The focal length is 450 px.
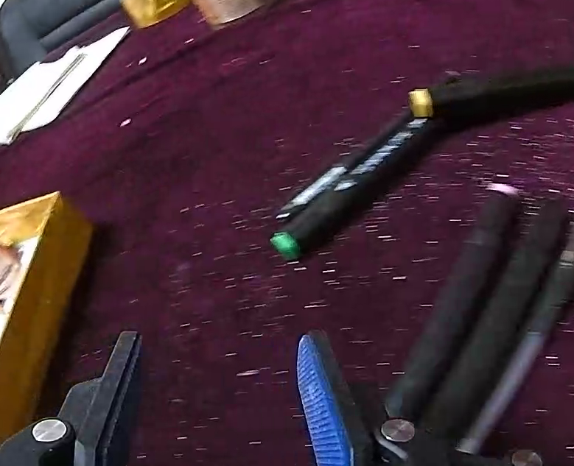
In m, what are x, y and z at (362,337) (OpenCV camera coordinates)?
(0.033, 0.045, 0.191)

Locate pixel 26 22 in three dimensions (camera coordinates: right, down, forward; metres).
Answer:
(-0.958, -0.813, 1.376)

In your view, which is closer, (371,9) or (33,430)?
(33,430)

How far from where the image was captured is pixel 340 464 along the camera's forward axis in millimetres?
74

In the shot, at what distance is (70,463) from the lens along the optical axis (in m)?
0.067

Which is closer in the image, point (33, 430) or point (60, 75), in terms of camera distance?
point (33, 430)

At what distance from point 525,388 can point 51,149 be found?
47.8 centimetres

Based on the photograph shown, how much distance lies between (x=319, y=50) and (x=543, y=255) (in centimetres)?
24.5

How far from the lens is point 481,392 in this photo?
150mm

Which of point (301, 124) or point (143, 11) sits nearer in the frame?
point (301, 124)

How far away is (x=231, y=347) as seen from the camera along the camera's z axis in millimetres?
212

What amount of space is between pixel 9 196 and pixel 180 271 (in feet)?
0.969

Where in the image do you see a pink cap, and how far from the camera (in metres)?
(501,188), 0.192 metres

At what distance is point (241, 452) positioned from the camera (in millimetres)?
177

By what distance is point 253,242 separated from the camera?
0.810ft

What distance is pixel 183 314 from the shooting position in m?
0.235

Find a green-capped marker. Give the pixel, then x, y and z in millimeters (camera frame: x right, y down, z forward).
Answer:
(354, 182), at (35, -25, 228)

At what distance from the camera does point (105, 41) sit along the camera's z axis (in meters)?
0.583

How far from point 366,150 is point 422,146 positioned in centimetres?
3.2
